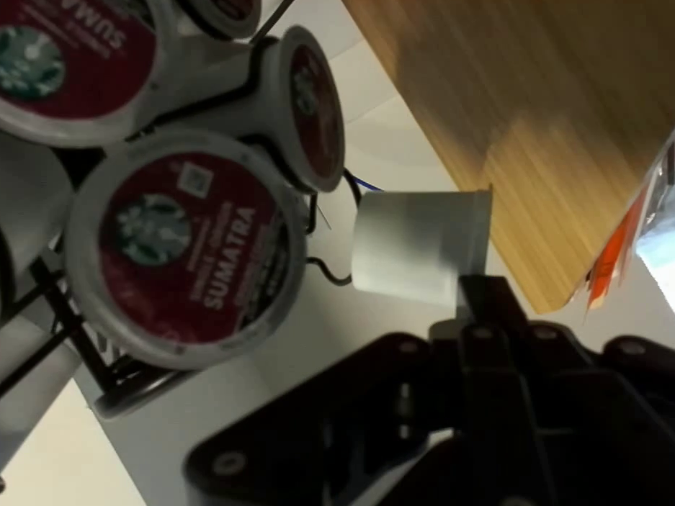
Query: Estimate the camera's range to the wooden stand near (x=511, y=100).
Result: The depth is 22.7 centimeters.
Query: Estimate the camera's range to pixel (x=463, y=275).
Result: The depth is 16.3 centimeters.
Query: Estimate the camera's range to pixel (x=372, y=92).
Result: The depth is 86.5 centimeters.
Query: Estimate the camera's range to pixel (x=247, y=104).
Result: The depth is 14.6 centimeters.
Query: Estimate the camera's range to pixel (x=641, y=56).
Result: The depth is 16.9 centimeters.
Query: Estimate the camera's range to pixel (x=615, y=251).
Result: The depth is 25.6 centimeters.
